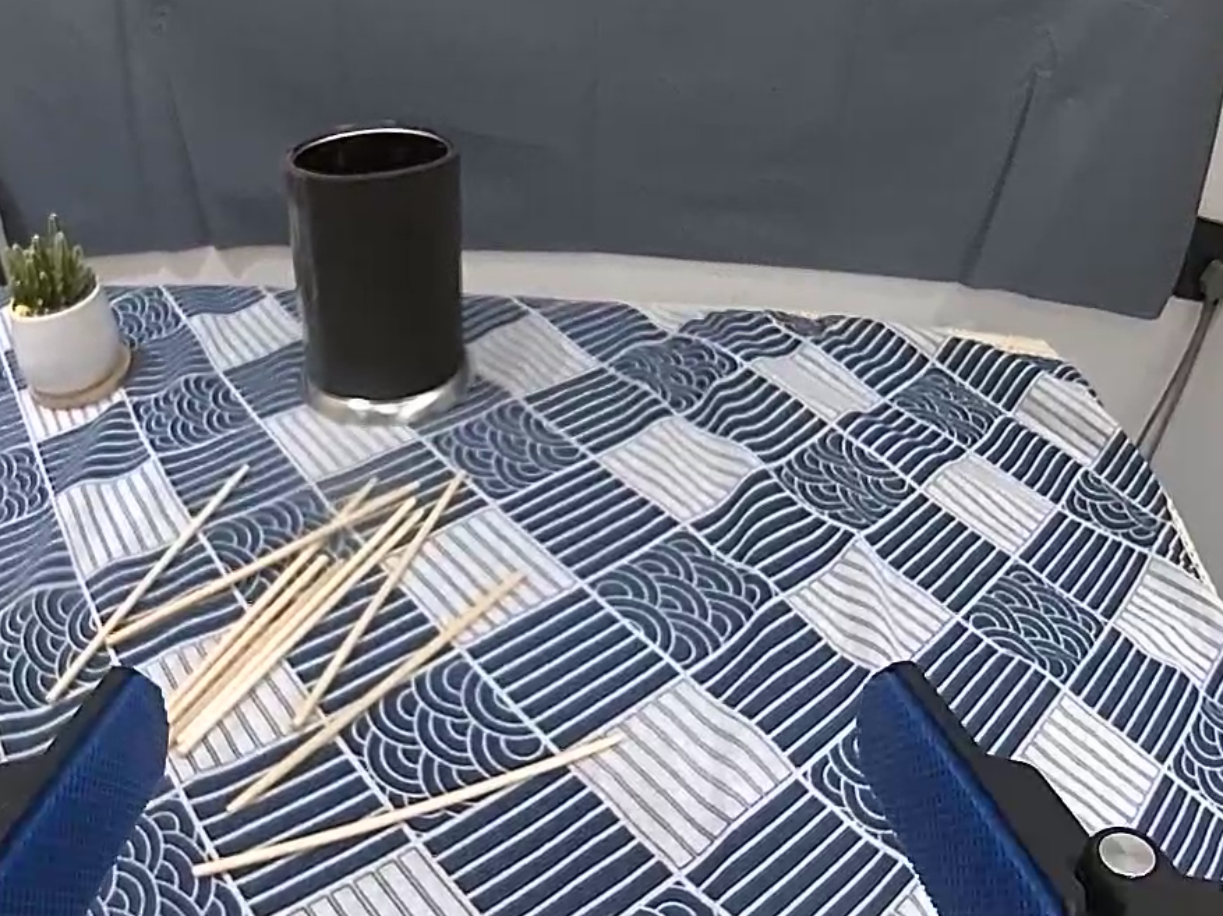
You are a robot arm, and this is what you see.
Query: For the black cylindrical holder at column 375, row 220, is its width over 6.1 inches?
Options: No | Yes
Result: No
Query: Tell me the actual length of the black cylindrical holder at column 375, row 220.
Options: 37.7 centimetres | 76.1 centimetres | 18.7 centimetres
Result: 18.7 centimetres
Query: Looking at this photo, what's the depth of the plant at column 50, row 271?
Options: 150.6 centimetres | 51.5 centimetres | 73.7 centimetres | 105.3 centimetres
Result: 51.5 centimetres
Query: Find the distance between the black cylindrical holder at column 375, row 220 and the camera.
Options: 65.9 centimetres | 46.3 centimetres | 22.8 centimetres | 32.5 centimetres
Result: 46.3 centimetres
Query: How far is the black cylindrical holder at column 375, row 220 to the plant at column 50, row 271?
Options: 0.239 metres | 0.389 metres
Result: 0.239 metres
